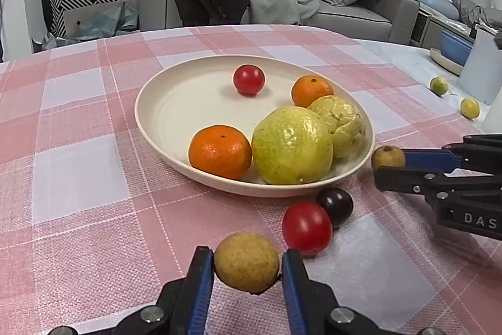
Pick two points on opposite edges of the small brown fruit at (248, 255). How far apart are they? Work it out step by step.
Physical span ~ 2.3 cm
Endpoints: (238, 289), (255, 232)
Apparent span = sqrt((255 - 238)**2 + (289 - 232)**2) = 59 px
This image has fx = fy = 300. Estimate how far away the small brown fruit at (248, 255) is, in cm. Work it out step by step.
Depth = focal length * physical span / apparent span = 300 * 2.3 / 59 = 11.7 cm
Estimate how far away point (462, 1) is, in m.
1.67
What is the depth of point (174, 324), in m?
0.07
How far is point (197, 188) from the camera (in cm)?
20.3
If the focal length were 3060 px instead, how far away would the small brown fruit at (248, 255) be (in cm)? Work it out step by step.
Depth = focal length * physical span / apparent span = 3060 * 2.3 / 59 = 119.3 cm
